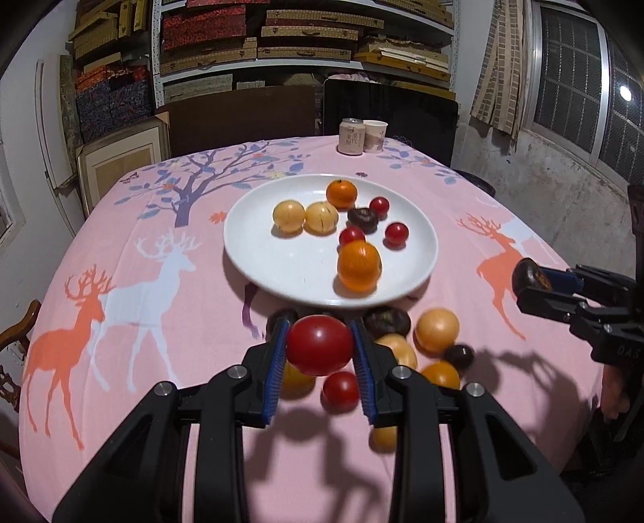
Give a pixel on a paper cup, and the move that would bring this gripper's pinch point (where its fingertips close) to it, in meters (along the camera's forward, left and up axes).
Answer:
(373,136), offset (0.437, -0.144, 0.368)

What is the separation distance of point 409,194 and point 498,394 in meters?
0.369

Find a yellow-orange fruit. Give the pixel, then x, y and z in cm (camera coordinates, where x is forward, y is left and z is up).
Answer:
(437,330), at (19.1, -10.3, -5.6)

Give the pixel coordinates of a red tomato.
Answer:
(318,350)

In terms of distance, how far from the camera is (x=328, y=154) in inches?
22.52

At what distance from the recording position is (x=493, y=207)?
41.0 cm

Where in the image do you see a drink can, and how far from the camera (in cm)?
(352, 137), 54.6 cm

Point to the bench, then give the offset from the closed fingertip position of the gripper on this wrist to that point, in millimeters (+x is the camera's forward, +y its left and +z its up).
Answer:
[160,225], offset (195, 244, 96)

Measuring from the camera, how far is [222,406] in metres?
0.061

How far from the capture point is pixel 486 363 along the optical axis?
188 mm

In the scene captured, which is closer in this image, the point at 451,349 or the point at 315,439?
the point at 315,439

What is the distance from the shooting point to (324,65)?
1.074m

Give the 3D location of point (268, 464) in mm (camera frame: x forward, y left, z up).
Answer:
(128, 34, -139)

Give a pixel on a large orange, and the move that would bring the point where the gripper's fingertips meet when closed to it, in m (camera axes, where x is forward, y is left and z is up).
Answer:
(359,265), offset (0.087, -0.037, 0.034)

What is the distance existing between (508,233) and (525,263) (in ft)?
1.010

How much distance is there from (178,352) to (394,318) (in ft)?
0.640

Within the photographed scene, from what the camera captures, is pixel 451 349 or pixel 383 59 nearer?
pixel 451 349

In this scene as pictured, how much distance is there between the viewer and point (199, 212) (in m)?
0.355

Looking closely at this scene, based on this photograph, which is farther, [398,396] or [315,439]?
[315,439]

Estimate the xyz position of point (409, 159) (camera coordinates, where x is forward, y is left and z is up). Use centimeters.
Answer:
(57.9, -24.0, 27.7)

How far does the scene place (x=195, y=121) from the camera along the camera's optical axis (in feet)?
3.432

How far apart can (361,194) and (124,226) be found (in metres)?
0.399

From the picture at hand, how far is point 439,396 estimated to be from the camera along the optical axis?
68mm
